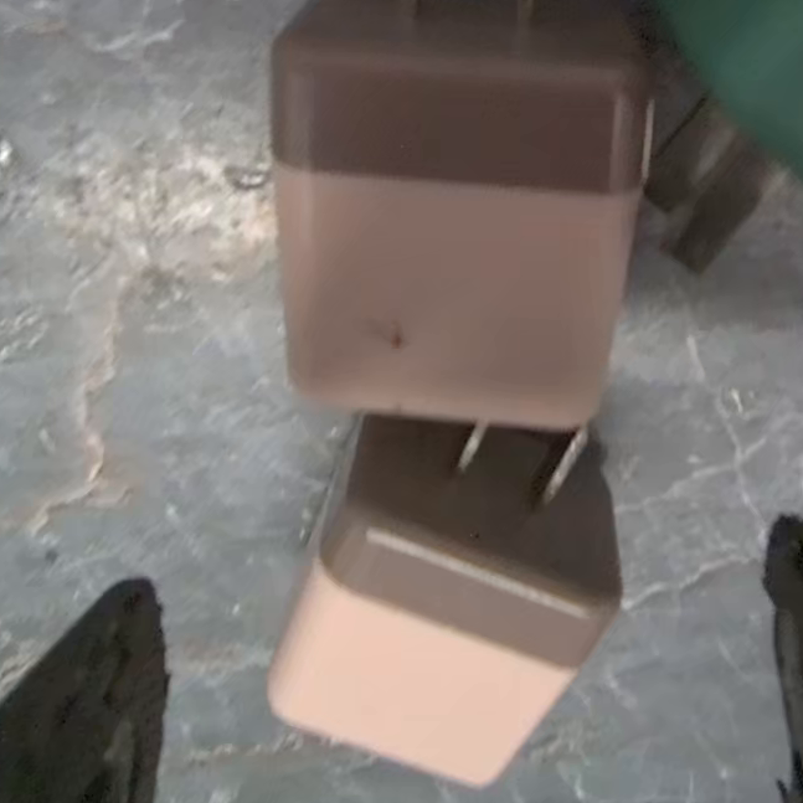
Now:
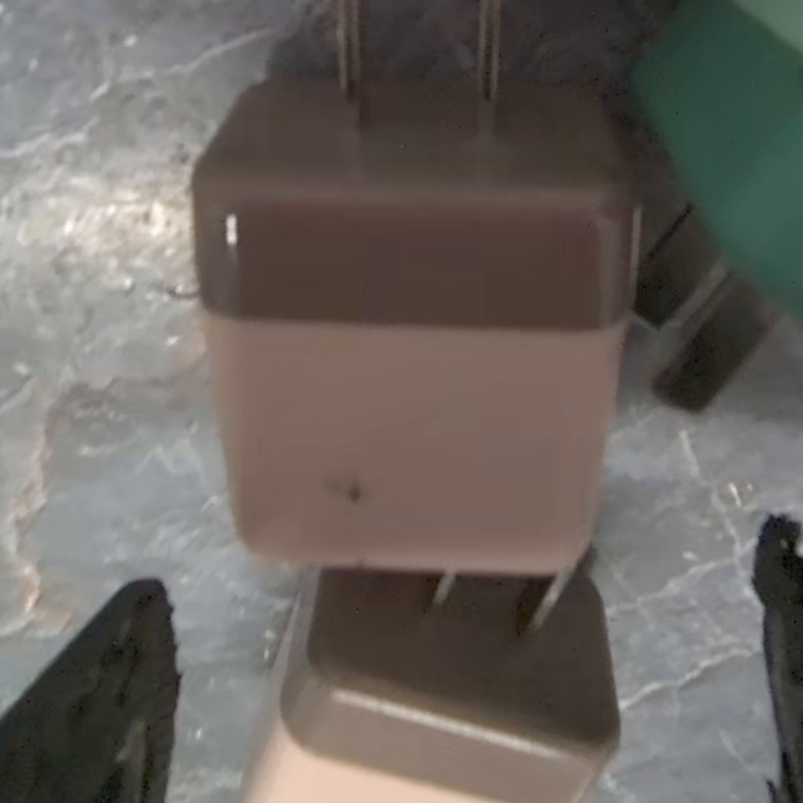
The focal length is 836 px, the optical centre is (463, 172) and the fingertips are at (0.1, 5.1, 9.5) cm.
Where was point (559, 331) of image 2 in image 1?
[579, 192]
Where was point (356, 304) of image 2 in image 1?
[407, 162]
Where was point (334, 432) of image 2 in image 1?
[384, 280]
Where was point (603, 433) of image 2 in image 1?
[616, 321]
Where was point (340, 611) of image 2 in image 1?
[378, 457]
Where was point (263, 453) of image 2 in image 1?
[320, 299]
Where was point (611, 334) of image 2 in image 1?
[624, 200]
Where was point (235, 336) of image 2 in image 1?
[303, 189]
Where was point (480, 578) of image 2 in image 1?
[506, 431]
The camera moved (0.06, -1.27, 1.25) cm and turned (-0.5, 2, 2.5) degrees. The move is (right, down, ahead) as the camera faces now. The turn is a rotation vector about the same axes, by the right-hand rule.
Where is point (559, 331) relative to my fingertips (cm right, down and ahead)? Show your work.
Same point in image 1: (579, 192)
Lens distortion: small
Without the rotation = (579, 192) rotated by (0.5, -2, -2.5) degrees = (550, 180)
Shift in y = 180 − 331 = -151 px
Pixels from centre = 180 − 172 = 8 px
Depth = (focal length × move down − pixels from centre × move ahead) / shift = (836 × (-1.27) − 8 × 1.25) / (-151) = (-1061.72 − 10) / (-151) = -1071.72 / (-151) = 7.1 cm
Right of the camera = (x − centre x) × depth / focal length = (559 − 463) × 7.1 / 836 = 0.8 cm
Down from the camera = (y − centre y) × depth / focal length = (331 − 172) × 7.1 / 836 = 1.4 cm
From the fingertips = (right, down, depth) − fingertips = (0.8, 1.4, 7.1) − (0.1, 5.1, 9.5) = (0.7, -3.7, -2.4) cm
Between the fingers? no
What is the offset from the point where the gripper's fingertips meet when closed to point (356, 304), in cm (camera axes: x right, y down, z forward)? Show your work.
Same point in image 1: (407, 162)
Lens distortion: small
Without the rotation = (407, 162) rotated by (0.5, -2, -2.5) degrees = (377, 158)
Shift in y = 158 − 304 = -146 px
Pixels from centre = 158 − 172 = -14 px
Depth = (focal length × move down − pixels from centre × move ahead) / shift = (836 × (-1.27) − (-14) × 1.25) / (-146) = (-1061.72 − (-17.5)) / (-146) = -1044.22 / (-146) = 7.2 cm
Right of the camera = (x − centre x) × depth / focal length = (356 − 463) × 7.2 / 836 = -0.9 cm
Down from the camera = (y − centre y) × depth / focal length = (304 − 172) × 7.2 / 836 = 1.1 cm
From the fingertips = (right, down, depth) − fingertips = (-0.9, 1.1, 7.2) − (0.1, 5.1, 9.5) = (-1.0, -4.0, -2.3) cm
Between the fingers? no
